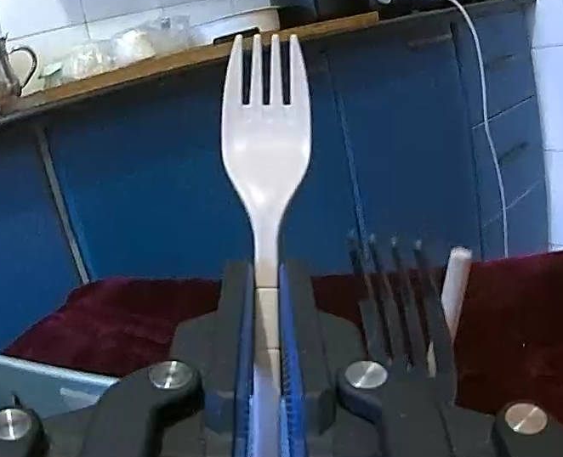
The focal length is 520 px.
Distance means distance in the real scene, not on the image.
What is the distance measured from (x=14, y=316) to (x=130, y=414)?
598 millimetres

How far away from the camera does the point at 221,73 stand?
2.301ft

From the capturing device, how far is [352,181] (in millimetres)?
889

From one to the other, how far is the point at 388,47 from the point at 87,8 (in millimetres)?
665

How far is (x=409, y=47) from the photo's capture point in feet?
3.062

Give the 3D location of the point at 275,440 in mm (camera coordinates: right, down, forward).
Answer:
(-1, 52, 120)

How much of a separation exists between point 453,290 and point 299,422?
4.7cm

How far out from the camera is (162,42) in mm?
946

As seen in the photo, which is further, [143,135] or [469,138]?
[469,138]

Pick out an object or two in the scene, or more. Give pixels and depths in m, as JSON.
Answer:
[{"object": "white plastic fork", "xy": [266, 139], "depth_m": 0.147}]

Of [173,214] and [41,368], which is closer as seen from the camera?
[41,368]

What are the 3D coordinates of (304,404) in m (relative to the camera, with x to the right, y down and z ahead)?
(0.004, 0.028, 0.080)

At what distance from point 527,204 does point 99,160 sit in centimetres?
114.0

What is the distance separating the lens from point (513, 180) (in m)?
1.246

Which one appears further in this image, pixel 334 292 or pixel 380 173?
pixel 380 173

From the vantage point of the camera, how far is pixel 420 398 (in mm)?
79

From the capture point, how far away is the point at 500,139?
1.183 meters

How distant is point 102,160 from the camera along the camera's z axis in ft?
2.036
